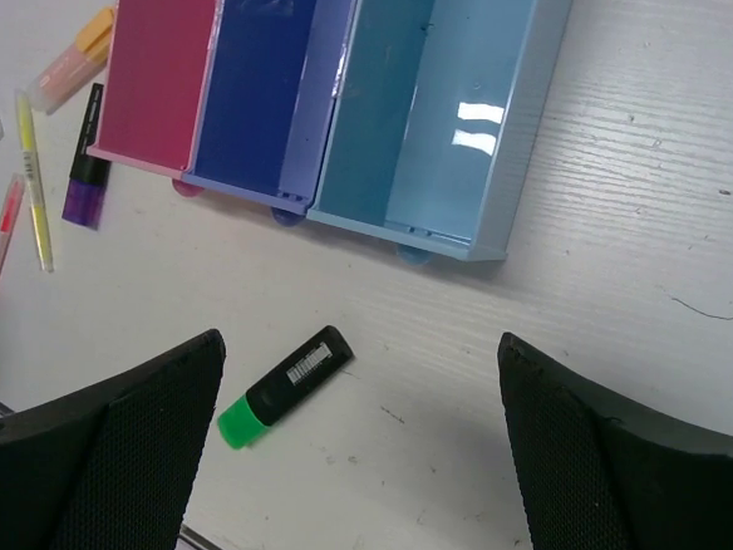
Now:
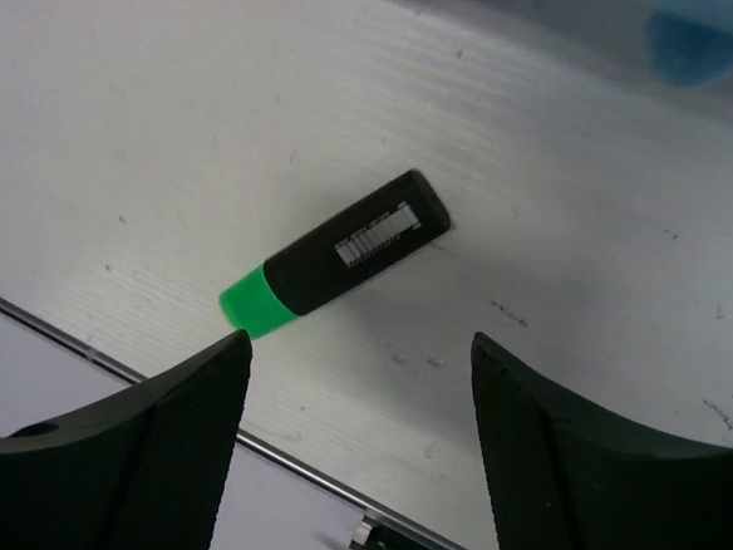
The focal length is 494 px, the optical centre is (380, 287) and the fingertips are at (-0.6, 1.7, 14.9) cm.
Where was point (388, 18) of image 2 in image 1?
[317, 252]
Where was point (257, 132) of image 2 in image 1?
[252, 312]
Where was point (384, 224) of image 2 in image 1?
[313, 355]
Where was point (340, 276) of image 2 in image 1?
[290, 392]
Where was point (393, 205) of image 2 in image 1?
[317, 343]
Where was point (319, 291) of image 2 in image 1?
[278, 405]
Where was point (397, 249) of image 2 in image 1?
[321, 371]
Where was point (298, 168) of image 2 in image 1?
[271, 331]
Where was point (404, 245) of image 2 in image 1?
[325, 369]
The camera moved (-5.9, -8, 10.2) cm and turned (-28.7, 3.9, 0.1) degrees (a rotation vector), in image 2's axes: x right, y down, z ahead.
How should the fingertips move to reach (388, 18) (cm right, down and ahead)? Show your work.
Same point in image 1: (317, 252)
Lens distortion: small
With the camera's turn undone = (317, 252) rotated by (28.7, -3.9, -0.1) degrees = (266, -33)
Shift in x = 266 − 388 = -122 px
Pixels from centre = 266 − 380 = -114 px
Depth = (focal length × move right − pixels from centre × move ahead) / shift = (494 × (-5.9) − (-114) × 10.2) / (-122) = (-2914.6 − (-1162.8)) / (-122) = -1751.8 / (-122) = 14.4 cm
Right of the camera = (x − centre x) × depth / focal length = (388 − 380) × 14.4 / 494 = 0.2 cm
Down from the camera = (y − centre y) × depth / focal length = (18 − 287) × 14.4 / 494 = -7.8 cm
From the fingertips = (right, down, depth) − fingertips = (0.2, -7.8, 14.4) − (-0.6, 1.7, 14.9) = (0.8, -9.5, -0.5) cm
Between the fingers? no
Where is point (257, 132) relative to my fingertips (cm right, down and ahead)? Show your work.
Same point in image 1: (252, 312)
Lens distortion: small
With the camera's turn undone = (252, 312) rotated by (28.7, -3.9, -0.1) degrees = (198, 46)
Shift in y = 46 − 132 = -86 px
Pixels from centre = 46 − 287 = -241 px
Depth = (focal length × move down − pixels from centre × move ahead) / shift = (494 × (-8) − (-241) × 10.2) / (-86) = (-3952 − (-2458.2)) / (-86) = -1493.8 / (-86) = 17.4 cm
Right of the camera = (x − centre x) × depth / focal length = (257 − 380) × 17.4 / 494 = -4.3 cm
Down from the camera = (y − centre y) × depth / focal length = (132 − 287) × 17.4 / 494 = -5.5 cm
From the fingertips = (right, down, depth) − fingertips = (-4.3, -5.5, 17.4) − (-0.6, 1.7, 14.9) = (-3.7, -7.2, 2.5) cm
Between the fingers? no
